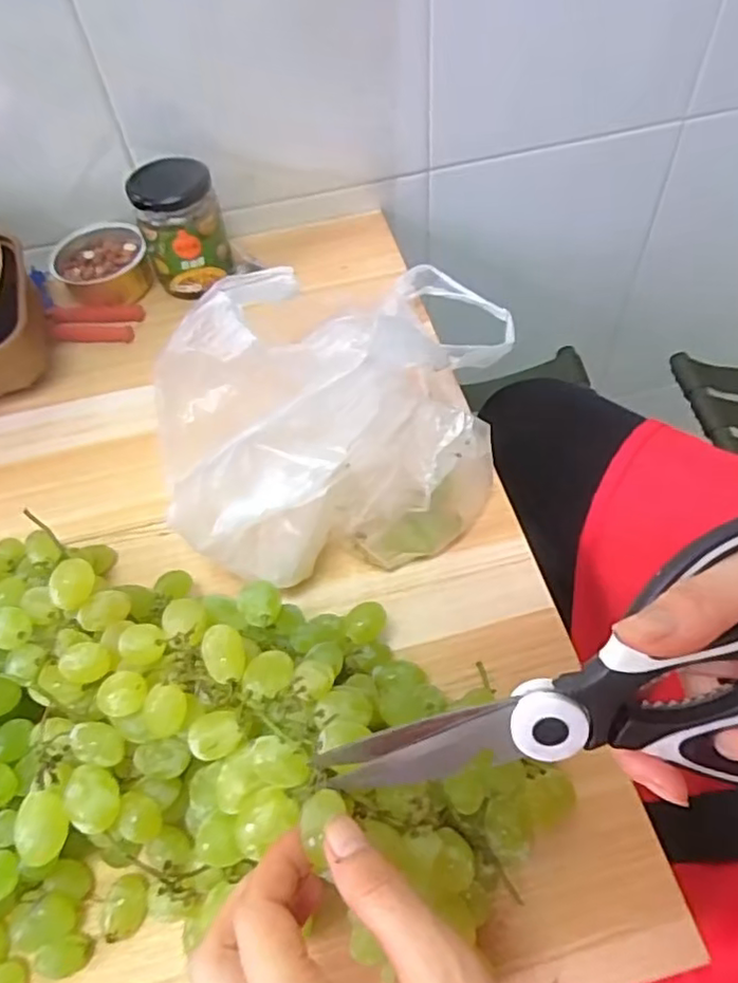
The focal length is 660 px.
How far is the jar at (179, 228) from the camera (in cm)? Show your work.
Edges: (152, 161), (201, 296)
Physical size ≈ 12.0 cm
Size in the image = √((201 − 152)² + (296 − 161)²) = 144 px
Depth = focal length × physical size / size in the image = 660 × 12.0 / 144 = 55.0 cm
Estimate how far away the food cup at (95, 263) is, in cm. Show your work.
Edges: (49, 269), (152, 269)
Physical size ≈ 9.0 cm
Size in the image = 152 − 49 = 103 px
Depth = focal length × physical size / size in the image = 660 × 9.0 / 103 = 57.7 cm
